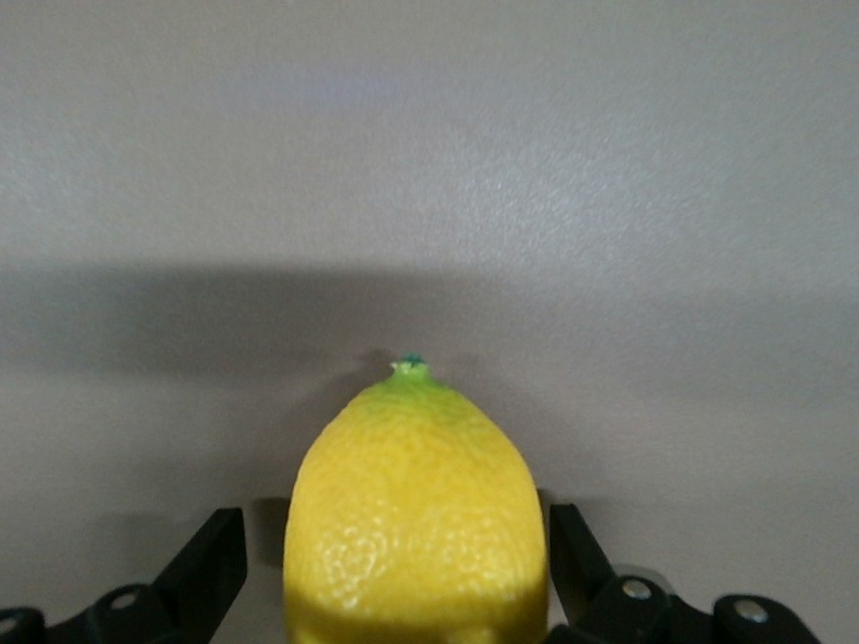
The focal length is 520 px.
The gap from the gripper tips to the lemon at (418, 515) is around 2.7in.
